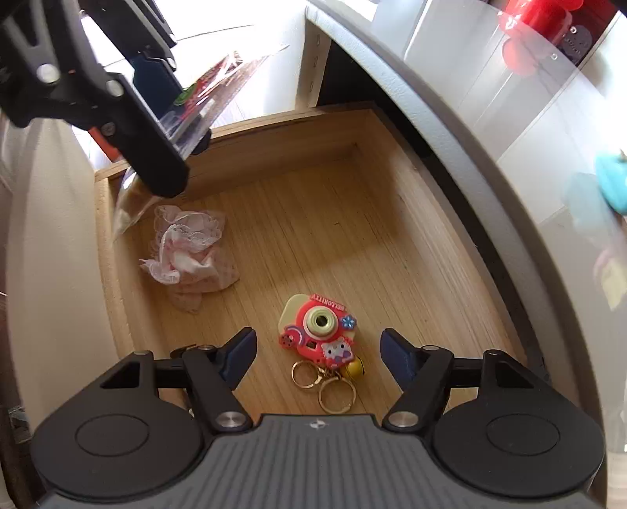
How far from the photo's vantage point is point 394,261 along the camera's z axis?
0.249 m

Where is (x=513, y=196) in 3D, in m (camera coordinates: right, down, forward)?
(0.067, -0.023, 0.082)

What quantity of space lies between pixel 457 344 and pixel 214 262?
206mm

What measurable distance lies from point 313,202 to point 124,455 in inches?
9.33

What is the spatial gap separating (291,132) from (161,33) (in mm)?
133

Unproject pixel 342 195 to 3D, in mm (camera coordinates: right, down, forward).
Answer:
(24, -60, 259)

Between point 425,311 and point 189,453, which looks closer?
point 189,453

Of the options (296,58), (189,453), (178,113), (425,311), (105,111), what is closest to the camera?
(189,453)

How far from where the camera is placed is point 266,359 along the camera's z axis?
207 mm

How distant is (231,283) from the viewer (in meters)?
0.215

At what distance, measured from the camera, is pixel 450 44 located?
12.3 cm

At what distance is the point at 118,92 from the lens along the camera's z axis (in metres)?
0.067

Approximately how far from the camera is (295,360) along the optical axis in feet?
0.688

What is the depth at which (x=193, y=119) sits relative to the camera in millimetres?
96

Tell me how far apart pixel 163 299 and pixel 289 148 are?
0.515 ft

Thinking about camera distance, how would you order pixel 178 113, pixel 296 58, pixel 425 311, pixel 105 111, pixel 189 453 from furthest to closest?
1. pixel 425 311
2. pixel 296 58
3. pixel 178 113
4. pixel 105 111
5. pixel 189 453

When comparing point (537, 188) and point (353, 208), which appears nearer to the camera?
point (537, 188)

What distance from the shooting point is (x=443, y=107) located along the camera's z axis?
93 millimetres

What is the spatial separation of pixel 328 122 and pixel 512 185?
6.75 inches

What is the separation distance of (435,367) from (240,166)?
0.204 meters

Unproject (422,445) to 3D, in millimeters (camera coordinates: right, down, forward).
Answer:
(21, 35, 46)

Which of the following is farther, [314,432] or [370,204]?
[370,204]

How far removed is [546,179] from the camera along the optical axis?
3.55 inches
